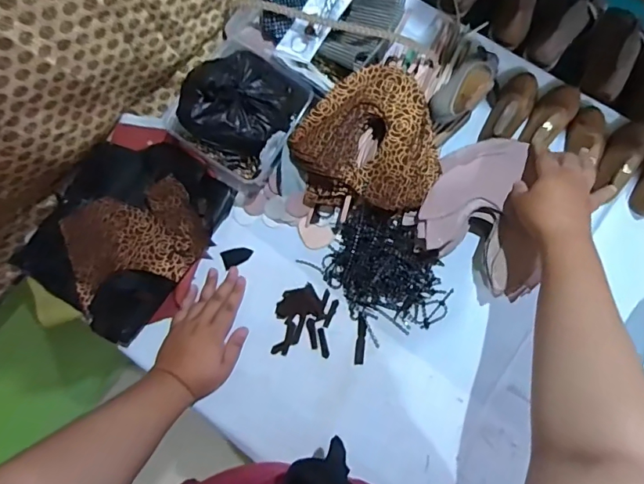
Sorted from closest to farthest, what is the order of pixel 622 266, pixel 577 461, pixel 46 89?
pixel 577 461 < pixel 46 89 < pixel 622 266

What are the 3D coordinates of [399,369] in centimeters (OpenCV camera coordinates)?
(10.5, 16.9, 60.0)

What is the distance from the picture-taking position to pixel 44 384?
1.15 meters

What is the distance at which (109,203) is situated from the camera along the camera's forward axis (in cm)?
64.8

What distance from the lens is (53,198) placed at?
2.287ft

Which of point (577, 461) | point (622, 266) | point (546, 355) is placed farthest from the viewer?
point (622, 266)

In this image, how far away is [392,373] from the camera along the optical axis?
600 mm

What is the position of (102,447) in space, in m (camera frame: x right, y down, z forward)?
(-0.212, 0.198, 0.453)

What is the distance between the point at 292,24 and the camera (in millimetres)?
642

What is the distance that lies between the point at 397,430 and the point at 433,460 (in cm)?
5.6

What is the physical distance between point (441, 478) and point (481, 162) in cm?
40.7

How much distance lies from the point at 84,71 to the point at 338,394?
51.7 centimetres

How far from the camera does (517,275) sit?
56.4 centimetres

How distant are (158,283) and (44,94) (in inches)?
10.32

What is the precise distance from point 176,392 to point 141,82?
1.424 ft

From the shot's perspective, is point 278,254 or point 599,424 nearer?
point 599,424

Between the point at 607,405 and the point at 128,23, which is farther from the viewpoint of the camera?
the point at 128,23

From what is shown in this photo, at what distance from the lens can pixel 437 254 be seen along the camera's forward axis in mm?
611

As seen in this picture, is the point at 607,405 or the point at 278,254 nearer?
the point at 607,405

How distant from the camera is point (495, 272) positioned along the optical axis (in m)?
0.57

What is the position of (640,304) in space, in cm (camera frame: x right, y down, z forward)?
(43.6, 8.5, 59.5)

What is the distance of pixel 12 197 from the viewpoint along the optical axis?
61.6 centimetres

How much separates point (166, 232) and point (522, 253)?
472mm
